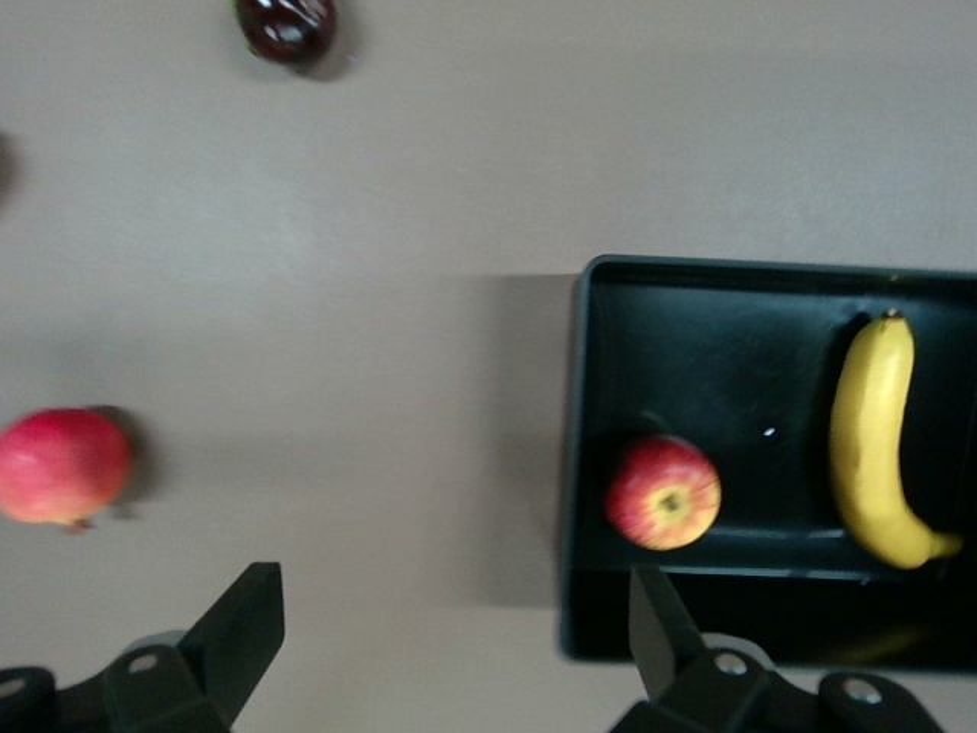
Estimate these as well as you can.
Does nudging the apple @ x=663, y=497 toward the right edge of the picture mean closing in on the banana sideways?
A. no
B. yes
B. yes
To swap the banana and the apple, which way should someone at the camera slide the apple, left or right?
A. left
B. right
B. right
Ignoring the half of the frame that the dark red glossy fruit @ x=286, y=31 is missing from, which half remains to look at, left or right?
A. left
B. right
A. left
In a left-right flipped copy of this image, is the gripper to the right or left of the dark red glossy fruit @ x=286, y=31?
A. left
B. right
A. left
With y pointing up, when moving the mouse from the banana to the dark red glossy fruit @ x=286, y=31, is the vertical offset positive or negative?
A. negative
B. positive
B. positive
